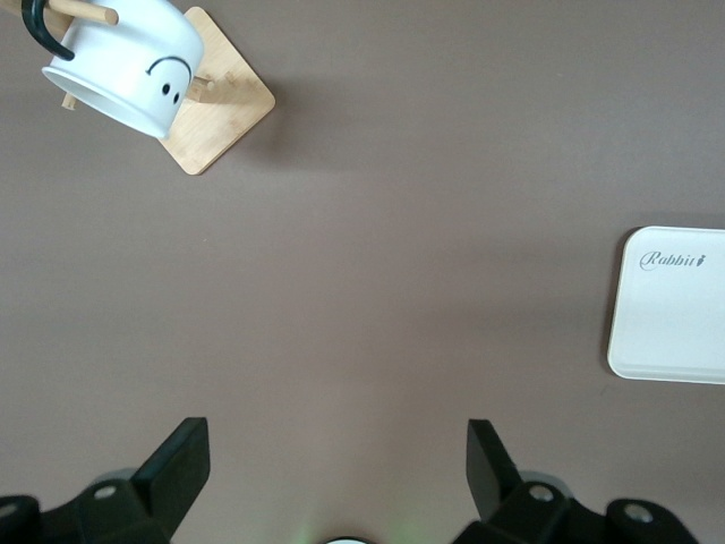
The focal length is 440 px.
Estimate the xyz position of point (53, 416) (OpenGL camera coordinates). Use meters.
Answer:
(-0.496, -0.222, -0.690)

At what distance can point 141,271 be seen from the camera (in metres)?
0.64

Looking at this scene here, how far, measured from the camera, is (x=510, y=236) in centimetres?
61.3

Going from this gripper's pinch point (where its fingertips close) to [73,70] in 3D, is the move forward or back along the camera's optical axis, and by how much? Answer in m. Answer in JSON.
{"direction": "forward", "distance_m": 0.147}

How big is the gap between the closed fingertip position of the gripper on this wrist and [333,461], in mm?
569

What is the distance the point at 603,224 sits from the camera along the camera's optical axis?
0.60 metres

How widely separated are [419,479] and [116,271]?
56.0 centimetres

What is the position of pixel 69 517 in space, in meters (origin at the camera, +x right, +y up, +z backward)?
(-0.069, -0.056, -0.101)

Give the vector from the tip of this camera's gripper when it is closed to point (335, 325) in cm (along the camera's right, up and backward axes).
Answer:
(-3.4, -1.0, -48.2)

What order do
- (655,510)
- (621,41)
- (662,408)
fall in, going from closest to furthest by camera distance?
1. (655,510)
2. (621,41)
3. (662,408)

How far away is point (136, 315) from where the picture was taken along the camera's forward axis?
65.6 cm

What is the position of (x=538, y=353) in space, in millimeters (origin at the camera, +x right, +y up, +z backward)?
(252, -112, -641)

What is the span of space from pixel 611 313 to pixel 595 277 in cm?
5.9

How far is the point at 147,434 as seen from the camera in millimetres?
689

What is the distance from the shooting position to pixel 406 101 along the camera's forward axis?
1.929ft

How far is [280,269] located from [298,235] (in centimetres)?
5.6

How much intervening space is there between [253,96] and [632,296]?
1.945 feet

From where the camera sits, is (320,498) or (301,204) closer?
(301,204)

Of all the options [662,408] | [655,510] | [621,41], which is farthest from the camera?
[662,408]

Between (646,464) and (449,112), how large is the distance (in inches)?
23.69

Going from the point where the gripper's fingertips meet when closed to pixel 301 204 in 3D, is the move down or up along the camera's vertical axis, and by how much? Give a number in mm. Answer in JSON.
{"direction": "up", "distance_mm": 164}

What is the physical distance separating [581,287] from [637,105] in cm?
25.1

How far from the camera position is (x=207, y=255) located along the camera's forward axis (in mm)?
635

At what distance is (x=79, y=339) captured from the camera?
0.67 metres

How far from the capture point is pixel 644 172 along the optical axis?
0.59m

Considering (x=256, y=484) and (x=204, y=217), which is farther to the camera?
(x=256, y=484)

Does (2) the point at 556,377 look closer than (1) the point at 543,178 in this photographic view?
No
